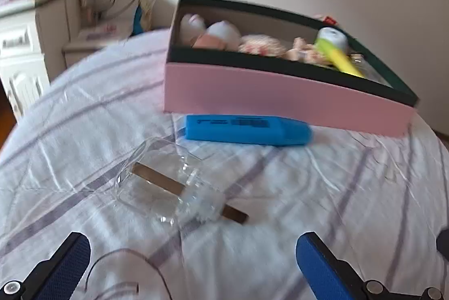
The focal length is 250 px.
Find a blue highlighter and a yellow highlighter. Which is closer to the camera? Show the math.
Blue highlighter: at (247, 130), depth ≈ 17.9 cm
Yellow highlighter: at (342, 60), depth ≈ 22.0 cm
Comparison: 17.9 < 22.0
Closer: blue highlighter
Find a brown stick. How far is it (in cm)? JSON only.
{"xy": [174, 189], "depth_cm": 13.6}
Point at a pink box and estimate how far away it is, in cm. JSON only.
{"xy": [278, 98], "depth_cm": 19.7}
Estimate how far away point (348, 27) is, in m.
1.150
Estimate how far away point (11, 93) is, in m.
0.937
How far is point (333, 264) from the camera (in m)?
0.076
